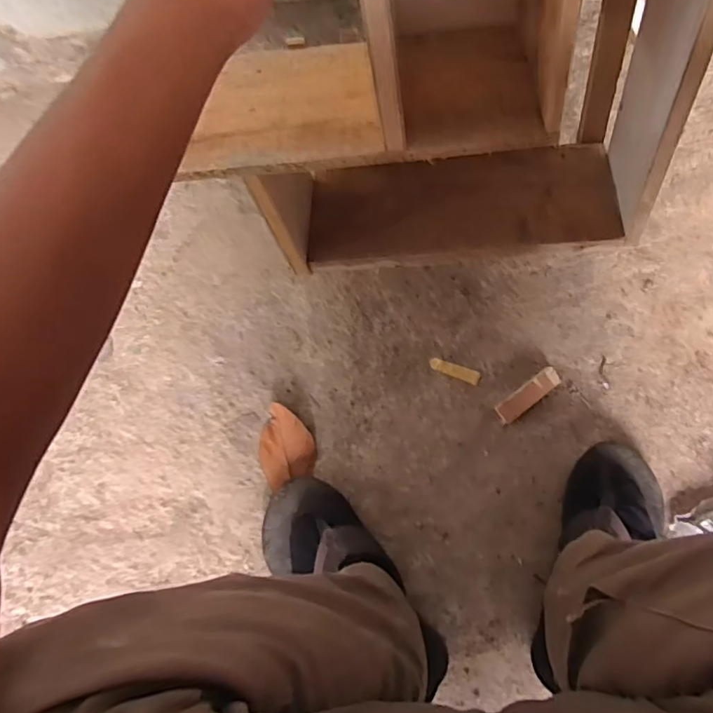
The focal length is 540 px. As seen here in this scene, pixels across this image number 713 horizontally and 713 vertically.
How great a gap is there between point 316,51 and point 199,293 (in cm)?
32.5

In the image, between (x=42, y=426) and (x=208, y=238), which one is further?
(x=208, y=238)

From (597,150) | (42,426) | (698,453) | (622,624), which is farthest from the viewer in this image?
(698,453)

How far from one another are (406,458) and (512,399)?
0.139 meters

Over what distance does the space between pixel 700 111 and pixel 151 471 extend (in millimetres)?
749

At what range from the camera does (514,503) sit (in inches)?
23.59

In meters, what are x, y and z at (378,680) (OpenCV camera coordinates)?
(0.021, 0.234, 0.404)

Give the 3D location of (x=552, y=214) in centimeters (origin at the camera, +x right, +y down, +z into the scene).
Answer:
(18.3, -13.3, 46.9)

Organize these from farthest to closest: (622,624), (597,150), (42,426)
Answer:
1. (597,150)
2. (622,624)
3. (42,426)

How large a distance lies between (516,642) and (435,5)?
2.101 feet

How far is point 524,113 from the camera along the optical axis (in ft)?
1.156

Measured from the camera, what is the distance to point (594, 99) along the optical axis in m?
0.454

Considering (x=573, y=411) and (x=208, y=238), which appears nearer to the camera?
(x=573, y=411)

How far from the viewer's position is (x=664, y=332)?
56.2cm

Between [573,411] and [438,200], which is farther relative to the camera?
[573,411]

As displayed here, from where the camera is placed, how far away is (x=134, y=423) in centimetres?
67.0

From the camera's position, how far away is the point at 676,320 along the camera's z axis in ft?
1.830

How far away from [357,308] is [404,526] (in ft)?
0.832

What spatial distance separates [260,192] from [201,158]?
4.6cm

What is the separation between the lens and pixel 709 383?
55.5 centimetres

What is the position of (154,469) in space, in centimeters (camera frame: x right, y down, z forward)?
(-22.4, 12.7, 67.3)

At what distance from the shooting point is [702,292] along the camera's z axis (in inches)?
21.71

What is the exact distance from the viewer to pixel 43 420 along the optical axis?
0.259 meters
